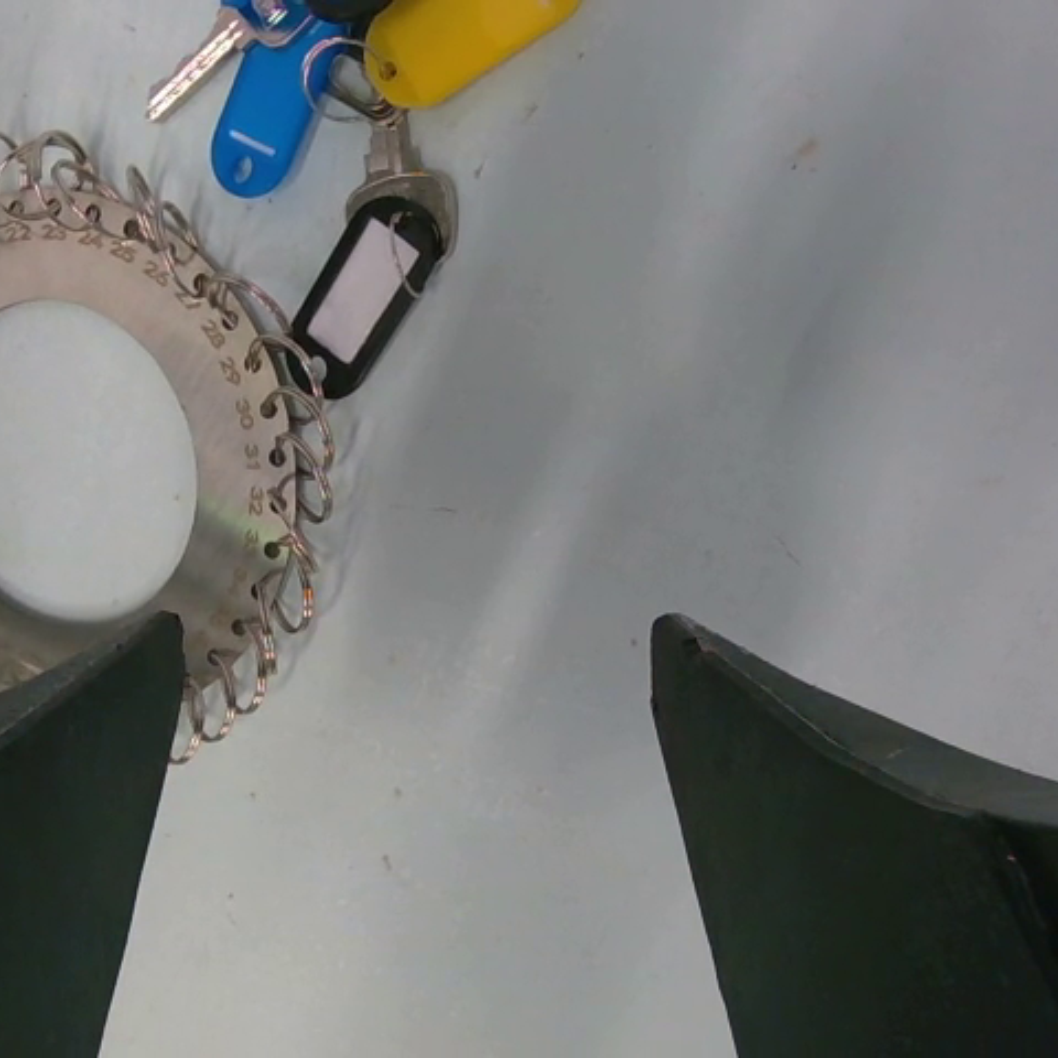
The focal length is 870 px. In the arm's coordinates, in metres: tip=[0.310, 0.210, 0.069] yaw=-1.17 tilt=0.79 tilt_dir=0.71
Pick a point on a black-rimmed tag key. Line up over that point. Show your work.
Black-rimmed tag key: at (402, 214)
Going straight down, the gripper lands at: (483, 576)
Error right in the picture ≈ -0.015 m
Error up in the picture ≈ 0.079 m
Picture right, in the arm's axes = (cos(yaw), sin(yaw)) = (cos(-1.17), sin(-1.17)) = (0.390, -0.921)
Picture up, in the arm's axes = (-sin(yaw), cos(yaw)) = (0.921, 0.390)
Move = error right × picture right + error up × picture up = -0.015 × (0.390, -0.921) + 0.079 × (0.921, 0.390) = (0.067, 0.045) m
Target = tip + move = (0.310, 0.210) + (0.067, 0.045) = (0.377, 0.255) m
Distance to move = √(0.067² + 0.045²) = 0.081 m
Lined up before moving (within 0.02 m)? 0.081 ≥ 0.02, so no
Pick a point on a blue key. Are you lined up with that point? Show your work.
Blue key: at (265, 126)
Going straight down, the gripper lands at: (483, 576)
Error right in the picture ≈ -0.047 m
Error up in the picture ≈ 0.100 m
Picture right, in the arm's axes = (cos(yaw), sin(yaw)) = (cos(-1.17), sin(-1.17)) = (0.390, -0.921)
Picture up, in the arm's axes = (-sin(yaw), cos(yaw)) = (0.921, 0.390)
Move = error right × picture right + error up × picture up = -0.047 × (0.390, -0.921) + 0.100 × (0.921, 0.390) = (0.074, 0.082) m
Target = tip + move = (0.310, 0.210) + (0.074, 0.082) = (0.384, 0.292) m
Distance to move = √(0.074² + 0.082²) = 0.110 m
Lined up (within 0.02 m)? 0.110 ≥ 0.02, so no
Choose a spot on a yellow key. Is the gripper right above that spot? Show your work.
Yellow key: at (426, 45)
Going straight down, the gripper lands at: (483, 576)
Error right in the picture ≈ -0.009 m
Error up in the picture ≈ 0.111 m
Picture right, in the arm's axes = (cos(yaw), sin(yaw)) = (cos(-1.17), sin(-1.17)) = (0.390, -0.921)
Picture up, in the arm's axes = (-sin(yaw), cos(yaw)) = (0.921, 0.390)
Move = error right × picture right + error up × picture up = -0.009 × (0.390, -0.921) + 0.111 × (0.921, 0.390) = (0.099, 0.052) m
Target = tip + move = (0.310, 0.210) + (0.099, 0.052) = (0.409, 0.262) m
Distance to move = √(0.099² + 0.052²) = 0.112 m
Lined up (within 0.02 m)? 0.112 ≥ 0.02, so no
